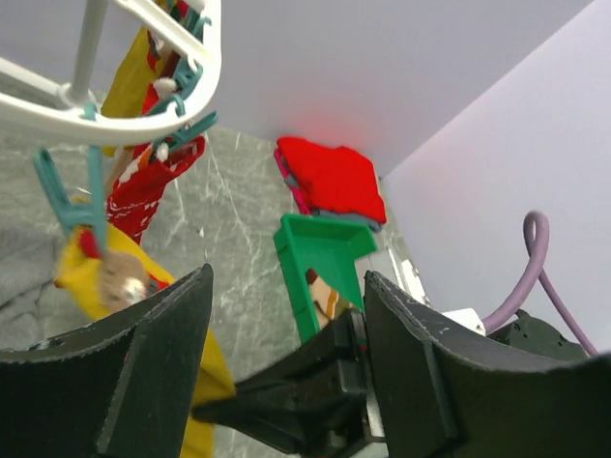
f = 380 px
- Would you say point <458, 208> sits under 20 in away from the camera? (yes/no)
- no
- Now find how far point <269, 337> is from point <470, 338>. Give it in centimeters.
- about 58.5 cm
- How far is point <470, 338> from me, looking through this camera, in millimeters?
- about 82 mm
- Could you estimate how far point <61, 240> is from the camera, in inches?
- about 20.5 in
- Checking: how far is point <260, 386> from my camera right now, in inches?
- about 9.8 in
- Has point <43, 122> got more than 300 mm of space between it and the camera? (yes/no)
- no
